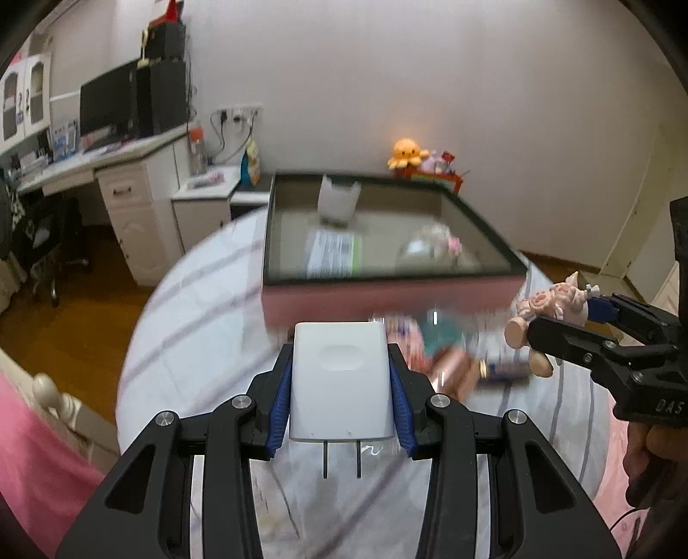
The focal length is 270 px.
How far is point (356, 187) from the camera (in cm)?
33.2
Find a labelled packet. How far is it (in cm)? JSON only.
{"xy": [333, 254], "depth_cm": 25.4}
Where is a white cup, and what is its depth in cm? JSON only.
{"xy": [338, 200], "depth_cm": 33.5}
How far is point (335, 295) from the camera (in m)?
0.21
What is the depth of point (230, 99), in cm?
104.1
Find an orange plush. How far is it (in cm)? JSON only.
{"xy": [406, 153], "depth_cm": 113.3}
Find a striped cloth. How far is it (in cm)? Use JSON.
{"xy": [194, 344], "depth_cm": 19.6}
